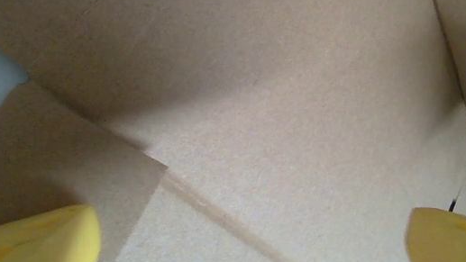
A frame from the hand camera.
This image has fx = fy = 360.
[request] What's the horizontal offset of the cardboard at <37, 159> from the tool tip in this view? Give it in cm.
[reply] 6.0 centimetres left
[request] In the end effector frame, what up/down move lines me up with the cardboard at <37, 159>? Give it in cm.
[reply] 1.2 centimetres up
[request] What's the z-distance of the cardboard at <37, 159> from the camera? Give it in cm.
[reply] roughly 9.8 centimetres
